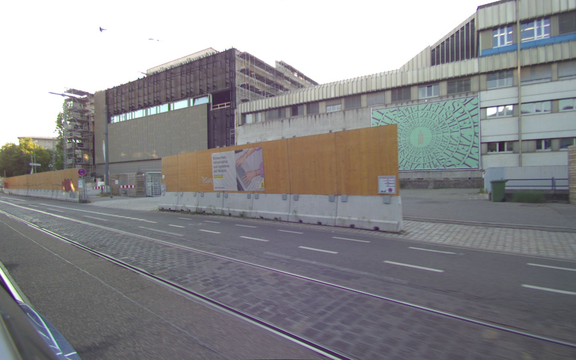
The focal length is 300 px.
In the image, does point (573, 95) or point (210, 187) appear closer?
point (210, 187)

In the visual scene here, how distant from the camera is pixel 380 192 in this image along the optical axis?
872cm

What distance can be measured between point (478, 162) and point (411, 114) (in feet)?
23.6

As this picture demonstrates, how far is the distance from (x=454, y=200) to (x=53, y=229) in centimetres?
1765

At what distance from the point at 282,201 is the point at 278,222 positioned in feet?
2.63

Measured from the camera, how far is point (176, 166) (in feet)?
53.8

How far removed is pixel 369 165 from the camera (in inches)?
352

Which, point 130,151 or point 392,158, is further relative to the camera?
point 130,151

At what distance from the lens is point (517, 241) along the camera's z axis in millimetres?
7031

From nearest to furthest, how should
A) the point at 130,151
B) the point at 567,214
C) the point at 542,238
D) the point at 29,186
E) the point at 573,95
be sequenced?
the point at 542,238
the point at 567,214
the point at 573,95
the point at 29,186
the point at 130,151

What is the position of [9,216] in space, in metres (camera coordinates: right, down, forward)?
(-13.65, 1.81, 14.91)

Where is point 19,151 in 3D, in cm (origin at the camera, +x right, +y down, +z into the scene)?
(-6467, -651, 7331)

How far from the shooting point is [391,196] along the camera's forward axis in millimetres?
8565

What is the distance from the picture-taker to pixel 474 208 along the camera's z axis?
11993mm

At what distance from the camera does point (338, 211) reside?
965 cm

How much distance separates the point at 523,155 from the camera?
80.8 ft

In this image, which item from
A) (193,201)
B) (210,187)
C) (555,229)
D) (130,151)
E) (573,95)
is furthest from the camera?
(130,151)

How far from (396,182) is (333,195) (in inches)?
83.6

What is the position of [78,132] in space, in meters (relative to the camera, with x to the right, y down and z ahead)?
(-41.72, -9.19, 60.76)

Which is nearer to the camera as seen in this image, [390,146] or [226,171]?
[390,146]

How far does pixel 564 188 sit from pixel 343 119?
19.8 m

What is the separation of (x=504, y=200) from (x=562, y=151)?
15365 mm

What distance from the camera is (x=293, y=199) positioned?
35.6 ft
